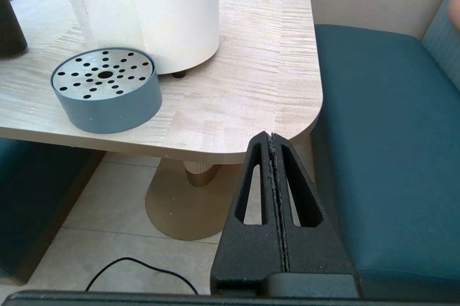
The round blue-grey drip tray sits 32.4 cm from the camera.
The range from the camera to the dark blue seat at 415,165 is 72.7 cm.
The round blue-grey drip tray measures 11.2 cm across.
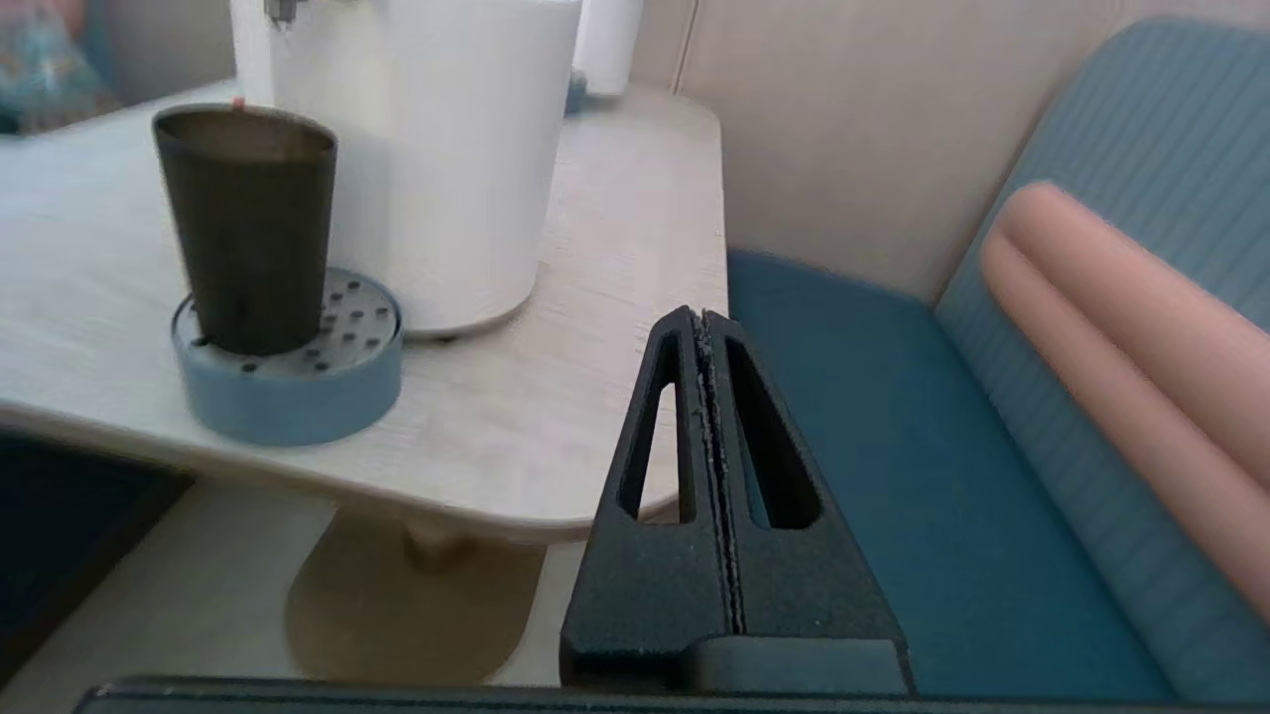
The dark cup sits 31.1 cm from the camera.
The range from the camera to the round blue-grey drip tray is 34.2 cm.
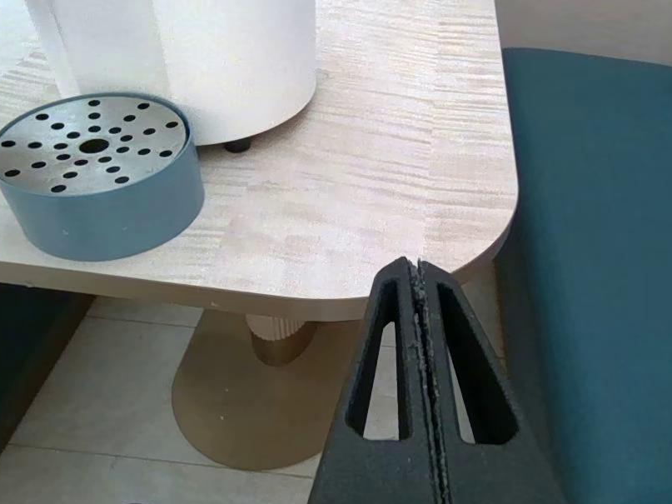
The round blue-grey drip tray sits 32.9 cm from the camera.
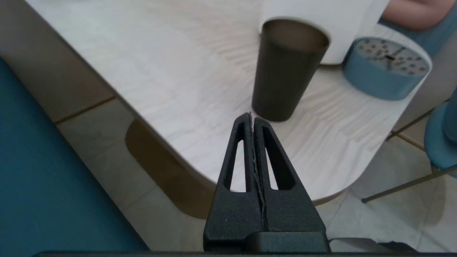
The dark cup sits 27.9 cm from the camera.
